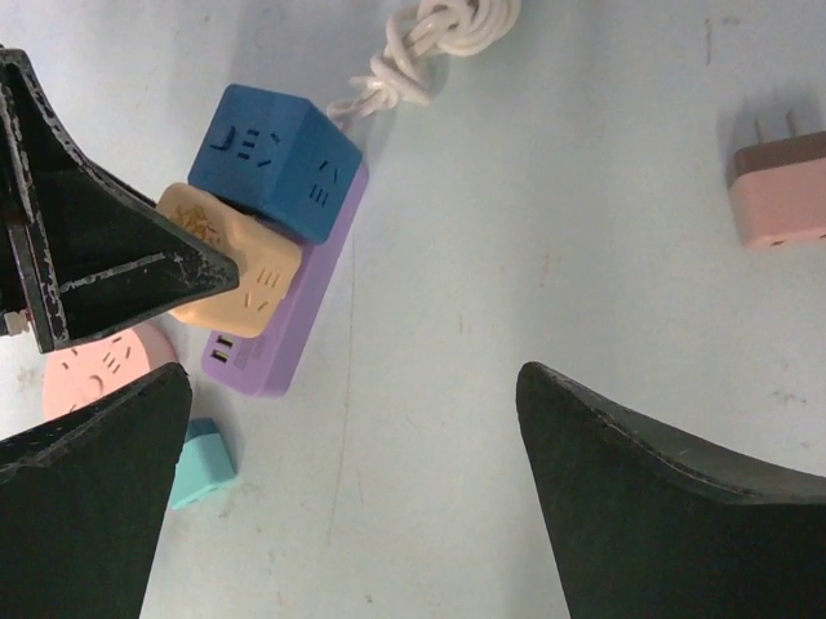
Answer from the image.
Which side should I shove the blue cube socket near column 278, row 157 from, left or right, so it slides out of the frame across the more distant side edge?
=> left
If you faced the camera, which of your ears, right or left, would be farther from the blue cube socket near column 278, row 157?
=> left
